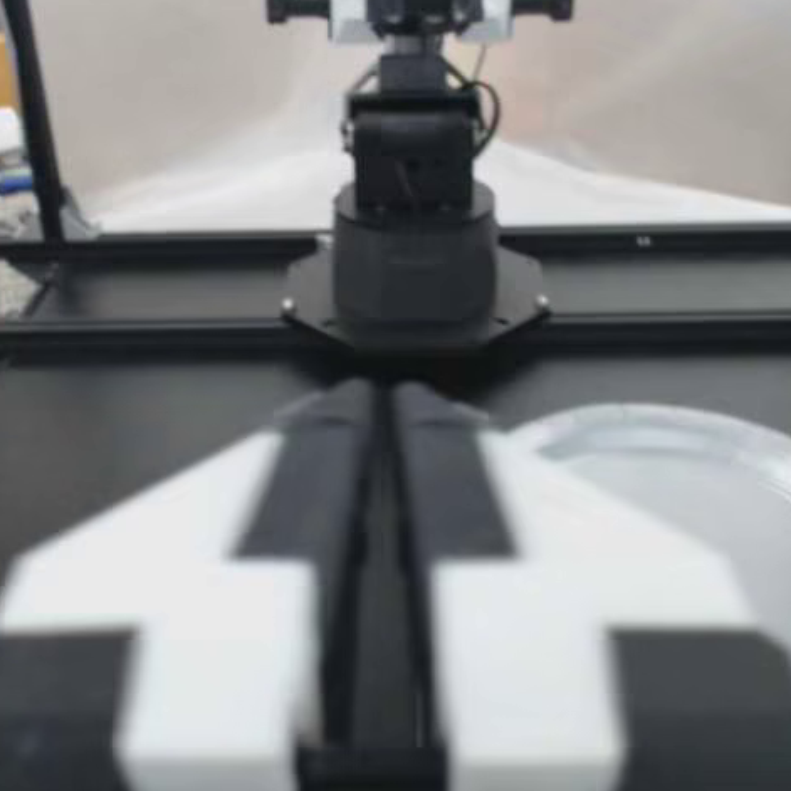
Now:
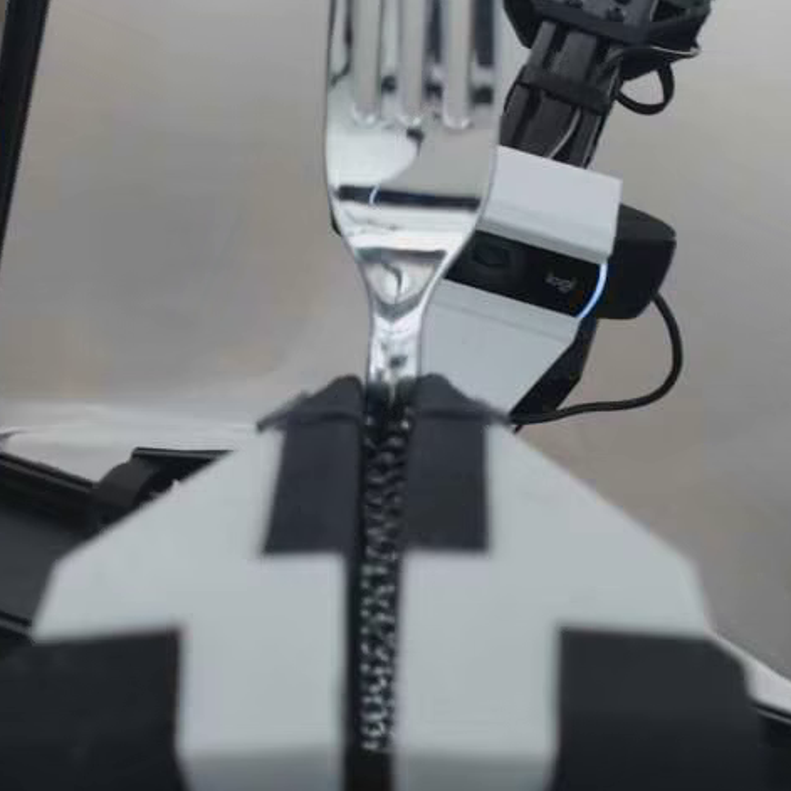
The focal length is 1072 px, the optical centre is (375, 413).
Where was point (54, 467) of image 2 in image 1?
[144, 231]
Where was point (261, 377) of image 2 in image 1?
[276, 110]
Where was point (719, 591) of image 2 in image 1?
[706, 155]
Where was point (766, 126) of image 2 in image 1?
out of view
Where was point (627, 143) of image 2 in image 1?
out of view
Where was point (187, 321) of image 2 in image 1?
[201, 82]
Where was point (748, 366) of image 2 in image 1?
out of view
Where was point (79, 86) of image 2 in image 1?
out of view
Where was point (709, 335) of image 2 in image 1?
out of view
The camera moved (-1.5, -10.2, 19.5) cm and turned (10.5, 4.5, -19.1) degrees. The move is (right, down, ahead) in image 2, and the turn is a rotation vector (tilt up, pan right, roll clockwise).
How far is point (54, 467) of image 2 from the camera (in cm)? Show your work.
Same point in image 1: (144, 231)
Lens distortion: small
With the camera's turn undone = (144, 231) rotated by (-10.5, -4.5, 19.1) degrees = (102, 345)
Shift in y = 345 − 467 = -122 px
Pixels from centre = 345 − 413 = -68 px
Depth = (focal length × move down − pixels from centre × move ahead) / shift = (1072 × (-10.2) − (-68) × 19.5) / (-122) = (-10934.4 − (-1326)) / (-122) = -9608.4 / (-122) = 78.8 cm
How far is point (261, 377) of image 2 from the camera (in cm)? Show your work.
Same point in image 1: (276, 110)
Lens distortion: small
With the camera's turn undone = (276, 110) rotated by (-10.5, -4.5, 19.1) degrees = (267, 280)
Shift in y = 280 − 377 = -97 px
Pixels from centre = 280 − 413 = -133 px
Depth = (focal length × move down − pixels from centre × move ahead) / shift = (1072 × (-10.2) − (-133) × 19.5) / (-97) = (-10934.4 − (-2593.5)) / (-97) = -8340.9 / (-97) = 86.0 cm
